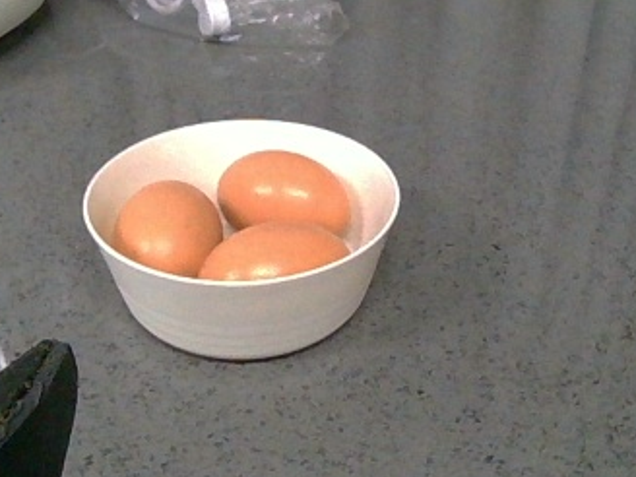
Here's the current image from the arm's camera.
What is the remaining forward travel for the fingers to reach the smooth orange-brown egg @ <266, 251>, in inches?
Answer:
6in.
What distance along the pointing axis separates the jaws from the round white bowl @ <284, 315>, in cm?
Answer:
13cm.
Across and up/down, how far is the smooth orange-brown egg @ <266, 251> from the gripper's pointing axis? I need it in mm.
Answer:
25mm left; 81mm down.
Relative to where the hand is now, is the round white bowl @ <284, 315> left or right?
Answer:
Left.
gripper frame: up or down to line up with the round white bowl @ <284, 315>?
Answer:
Down.
